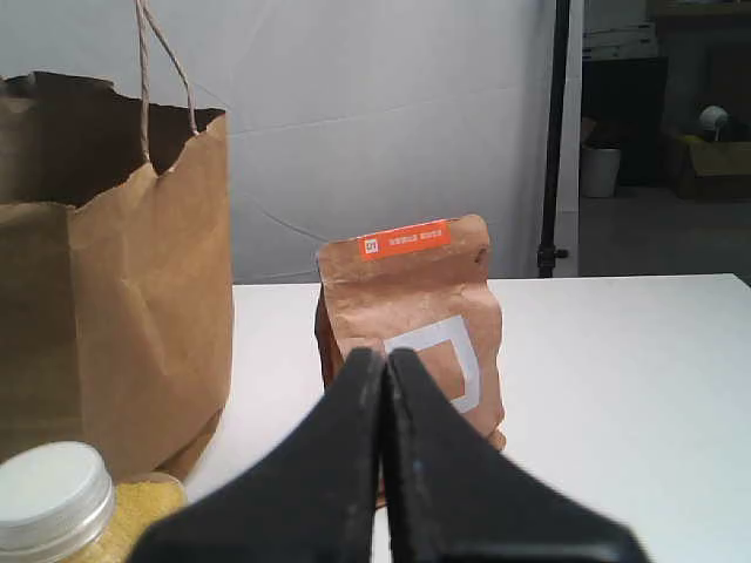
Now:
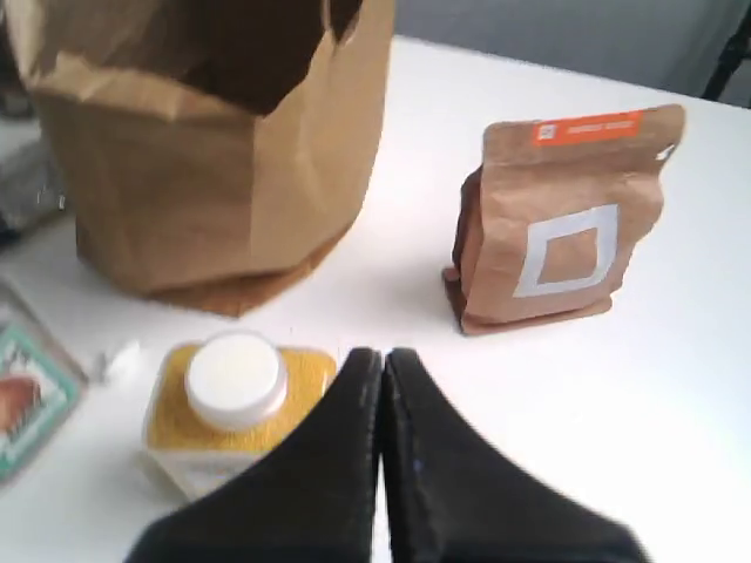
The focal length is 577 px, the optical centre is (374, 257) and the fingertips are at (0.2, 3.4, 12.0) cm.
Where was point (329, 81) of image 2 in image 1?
[154, 214]
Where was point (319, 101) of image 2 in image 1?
[144, 224]
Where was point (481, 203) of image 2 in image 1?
[332, 325]
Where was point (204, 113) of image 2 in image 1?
[17, 215]
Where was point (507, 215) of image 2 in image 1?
[360, 333]
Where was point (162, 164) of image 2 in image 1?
out of view
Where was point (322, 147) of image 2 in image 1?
[156, 288]
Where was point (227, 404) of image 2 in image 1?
[33, 512]
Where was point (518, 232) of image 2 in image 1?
[375, 349]
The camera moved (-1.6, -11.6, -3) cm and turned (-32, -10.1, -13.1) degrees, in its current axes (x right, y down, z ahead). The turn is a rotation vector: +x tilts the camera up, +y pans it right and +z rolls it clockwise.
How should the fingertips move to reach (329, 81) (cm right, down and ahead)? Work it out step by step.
Same point in image 1: (154, 214)
Lens distortion: small
Corrected for the turn = (154, 214) rotated by (32, 10.1, 13.1) degrees = (286, -203)
Disparity in y = -203 − 81 = -284 px
Pixels from centre = -203 − 257 = -460 px
Depth = (focal length × move down − pixels from centre × move ahead) ÷ disparity = (577 × (-11.6) − (-460) × (-3)) ÷ (-284) = (-6693.2 − 1380) ÷ (-284) = -8073.2 ÷ (-284) = 28.4 cm
Right of the camera = (x − centre x) × depth ÷ focal length = (329 − 374) × 28.4 ÷ 577 = -2.2 cm
Down from the camera = (y − centre y) × depth ÷ focal length = (81 − 257) × 28.4 ÷ 577 = -8.7 cm
From the fingertips = (right, down, depth) − fingertips = (-2.2, -8.7, 28.4) − (0.2, 3.4, 12.0) = (-2.4, -12.1, 16.4) cm
Between the fingers? no
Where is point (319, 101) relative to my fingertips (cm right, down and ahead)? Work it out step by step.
Same point in image 1: (144, 224)
Lens distortion: small
Corrected for the turn = (144, 224) rotated by (32, 10.1, 13.1) degrees = (274, -190)
Disparity in y = -190 − 101 = -291 px
Pixels from centre = -190 − 257 = -447 px
Depth = (focal length × move down − pixels from centre × move ahead) ÷ disparity = (577 × (-11.6) − (-447) × (-3)) ÷ (-291) = (-6693.2 − 1341) ÷ (-291) = -8034.2 ÷ (-291) = 27.6 cm
Right of the camera = (x − centre x) × depth ÷ focal length = (319 − 374) × 27.6 ÷ 577 = -2.6 cm
Down from the camera = (y − centre y) × depth ÷ focal length = (101 − 257) × 27.6 ÷ 577 = -7.5 cm
From the fingertips = (right, down, depth) − fingertips = (-2.6, -7.5, 27.6) − (0.2, 3.4, 12.0) = (-2.8, -10.9, 15.6) cm
Between the fingers? no
